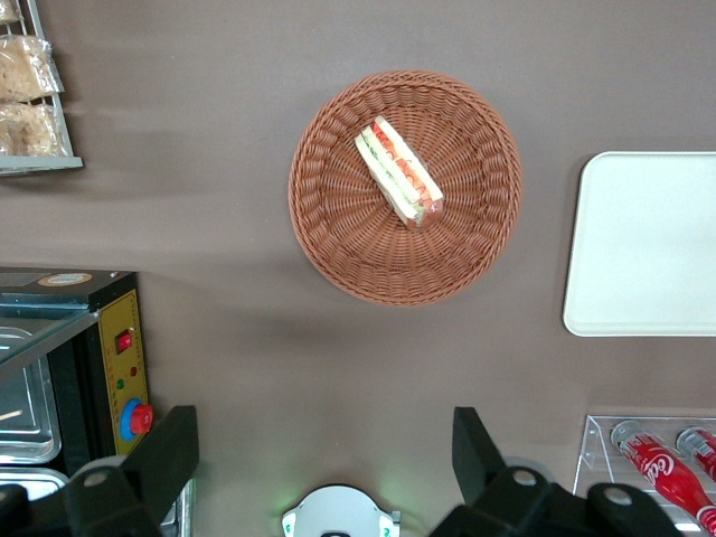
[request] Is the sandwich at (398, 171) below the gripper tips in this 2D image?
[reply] No.
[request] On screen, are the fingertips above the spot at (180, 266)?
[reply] No.
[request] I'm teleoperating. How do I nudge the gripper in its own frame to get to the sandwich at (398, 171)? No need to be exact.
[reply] 6 cm right, 11 cm up and 36 cm forward, gripper frame.
